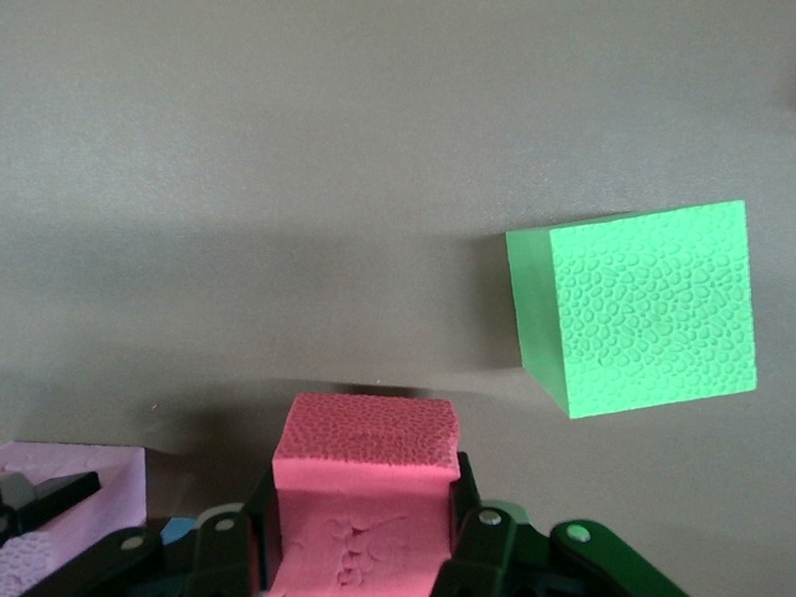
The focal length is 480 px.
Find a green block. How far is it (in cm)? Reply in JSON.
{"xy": [634, 304], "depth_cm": 14.7}
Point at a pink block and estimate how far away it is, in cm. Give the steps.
Location: (366, 465)
Edges: (279, 494), (446, 500)
Size in the image = sqrt((446 - 279)^2 + (500 - 494)^2) = 167 px
True size: about 4.7 cm
Distance from the camera = focal length * true size / size in the image = 480 * 4.7 / 167 = 13.5 cm
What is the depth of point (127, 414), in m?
0.213
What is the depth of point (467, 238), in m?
0.204
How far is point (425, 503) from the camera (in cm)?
13.1
